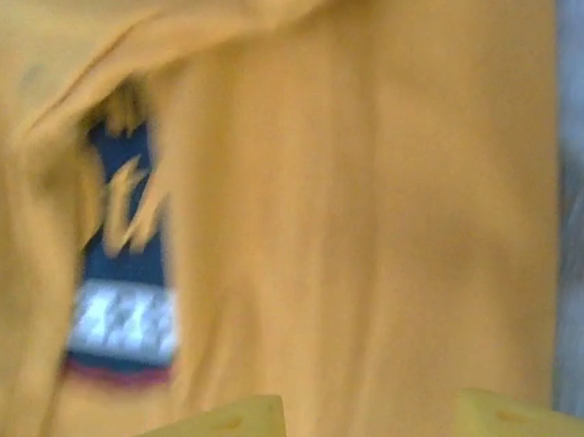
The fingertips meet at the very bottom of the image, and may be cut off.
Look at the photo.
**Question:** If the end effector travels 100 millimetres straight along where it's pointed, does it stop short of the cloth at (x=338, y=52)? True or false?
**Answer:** false

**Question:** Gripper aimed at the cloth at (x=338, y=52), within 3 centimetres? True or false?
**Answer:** false

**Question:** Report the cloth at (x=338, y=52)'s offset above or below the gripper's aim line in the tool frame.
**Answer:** up: 53 millimetres

